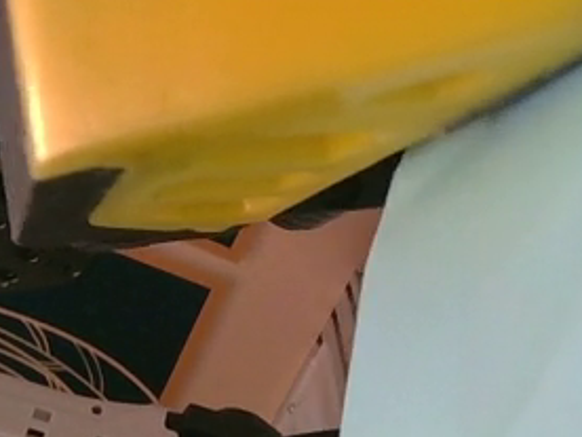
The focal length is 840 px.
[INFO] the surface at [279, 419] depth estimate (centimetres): 78.5
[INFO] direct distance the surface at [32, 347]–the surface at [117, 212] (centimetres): 72.8
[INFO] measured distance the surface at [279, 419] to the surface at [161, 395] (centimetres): 11.3
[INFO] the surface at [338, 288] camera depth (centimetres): 75.5
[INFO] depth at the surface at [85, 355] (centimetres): 76.7
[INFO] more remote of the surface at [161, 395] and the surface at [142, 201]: surface at [161, 395]
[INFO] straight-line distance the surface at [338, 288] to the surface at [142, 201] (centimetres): 69.0
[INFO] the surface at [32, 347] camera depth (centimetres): 75.7
